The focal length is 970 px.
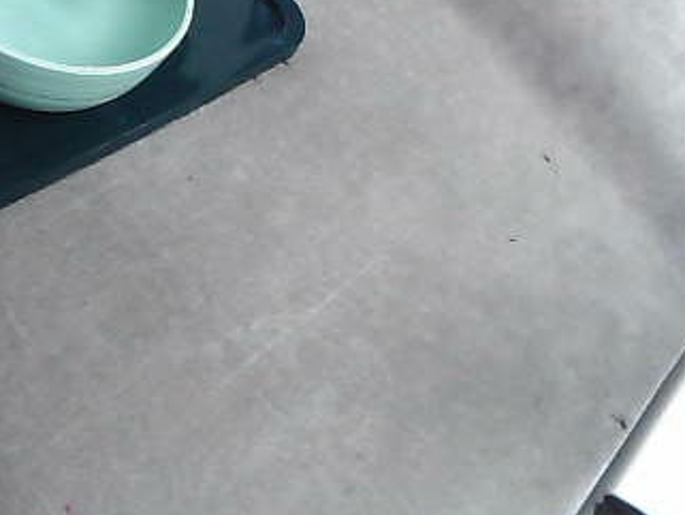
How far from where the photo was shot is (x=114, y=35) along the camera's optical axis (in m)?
0.427

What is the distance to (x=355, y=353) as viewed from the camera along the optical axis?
0.428 m

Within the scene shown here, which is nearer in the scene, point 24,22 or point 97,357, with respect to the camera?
point 97,357

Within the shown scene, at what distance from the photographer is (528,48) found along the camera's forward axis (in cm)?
61.3

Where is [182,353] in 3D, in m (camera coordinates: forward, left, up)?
(0.386, 0.064, -0.039)

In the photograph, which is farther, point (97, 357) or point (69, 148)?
point (69, 148)

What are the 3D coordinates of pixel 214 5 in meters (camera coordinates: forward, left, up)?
(0.495, 0.065, 0.128)

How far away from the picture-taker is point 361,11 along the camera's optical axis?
1.814 ft

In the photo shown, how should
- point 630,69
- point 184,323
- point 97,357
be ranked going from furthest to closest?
point 630,69 → point 184,323 → point 97,357

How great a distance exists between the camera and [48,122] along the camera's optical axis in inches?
16.06

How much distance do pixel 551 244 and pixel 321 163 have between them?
13.9cm

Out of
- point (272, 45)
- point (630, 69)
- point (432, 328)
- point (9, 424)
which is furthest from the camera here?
point (630, 69)

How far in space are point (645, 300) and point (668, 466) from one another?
0.320 ft

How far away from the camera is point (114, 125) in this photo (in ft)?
1.392

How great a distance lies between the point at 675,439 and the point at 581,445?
0.212ft

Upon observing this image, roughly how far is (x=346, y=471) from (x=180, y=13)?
0.660 feet

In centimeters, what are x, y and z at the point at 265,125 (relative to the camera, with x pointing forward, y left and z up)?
(47.4, 3.8, 6.5)

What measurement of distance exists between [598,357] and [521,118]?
152 millimetres

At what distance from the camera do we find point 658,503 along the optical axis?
473 millimetres

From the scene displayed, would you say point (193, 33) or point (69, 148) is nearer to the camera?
point (69, 148)

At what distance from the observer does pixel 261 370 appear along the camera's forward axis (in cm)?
40.0

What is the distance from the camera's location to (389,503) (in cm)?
39.8

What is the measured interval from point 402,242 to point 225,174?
94 millimetres
